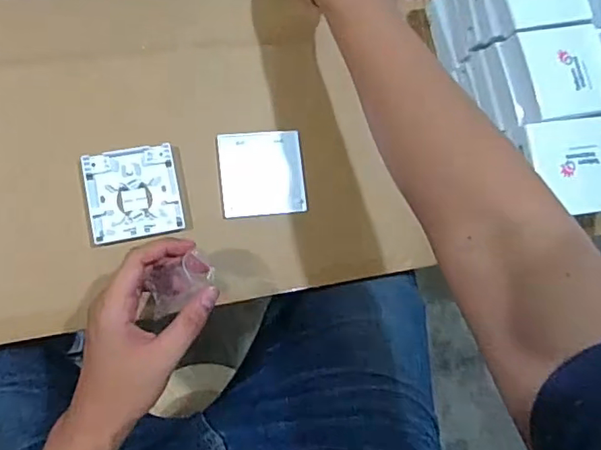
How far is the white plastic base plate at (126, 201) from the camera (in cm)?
51.6
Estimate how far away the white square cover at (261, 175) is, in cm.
54.5
